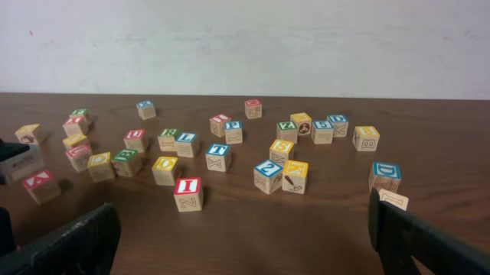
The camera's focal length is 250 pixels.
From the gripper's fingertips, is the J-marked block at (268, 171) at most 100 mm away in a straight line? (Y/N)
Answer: N.
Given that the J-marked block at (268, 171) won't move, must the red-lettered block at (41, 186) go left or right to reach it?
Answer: Right.
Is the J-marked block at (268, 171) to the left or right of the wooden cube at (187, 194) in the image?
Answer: Right.
